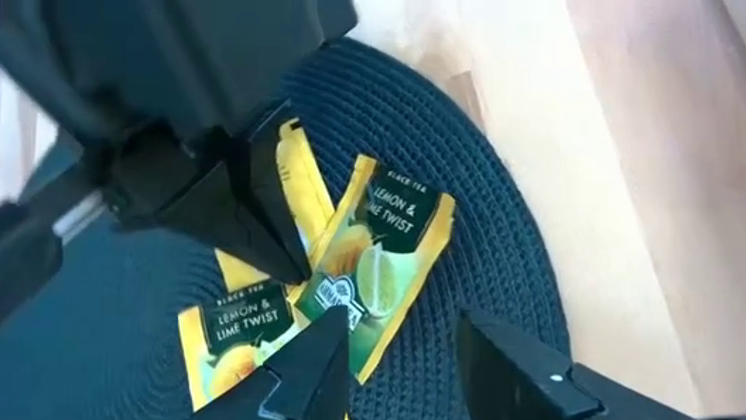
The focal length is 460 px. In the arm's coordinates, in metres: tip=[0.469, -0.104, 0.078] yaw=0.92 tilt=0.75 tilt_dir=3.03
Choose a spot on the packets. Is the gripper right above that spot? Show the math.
Packets: pixel (385, 255)
Spot straight below the gripper: (480, 349)
Gap right in the image ≈ -0.036 m
Gap up in the image ≈ 0.039 m
Image right, in the arm's axes = (cos(yaw), sin(yaw)) = (cos(0.92), sin(0.92)) = (0.606, 0.796)
Image up, in the arm's axes = (-sin(yaw), cos(yaw)) = (-0.796, 0.606)
Move = gap right × image right + gap up × image up = -0.036 × (0.606, 0.796) + 0.039 × (-0.796, 0.606) = (-0.053, -0.005) m
Target = tip + move = (0.469, -0.104) + (-0.053, -0.005) = (0.416, -0.109) m
Length of the move = √((-0.053)² + (-0.005)²) = 0.053 m
Lined up (within 0.02 m)? 0.053 ≥ 0.02, so no
